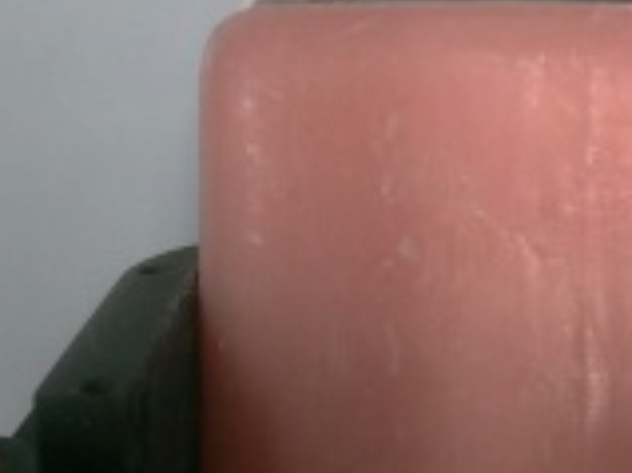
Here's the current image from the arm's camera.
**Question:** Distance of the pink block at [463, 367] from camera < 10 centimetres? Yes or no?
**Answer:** yes

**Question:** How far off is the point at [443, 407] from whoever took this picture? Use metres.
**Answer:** ~0.080 metres

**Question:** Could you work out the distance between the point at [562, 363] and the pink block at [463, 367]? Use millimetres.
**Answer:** ~9 millimetres

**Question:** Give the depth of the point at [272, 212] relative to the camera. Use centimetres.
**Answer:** ~8.3 centimetres

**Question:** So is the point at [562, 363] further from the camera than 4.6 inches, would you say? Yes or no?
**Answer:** no

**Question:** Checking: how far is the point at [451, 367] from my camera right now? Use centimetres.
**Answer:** ~8.0 centimetres

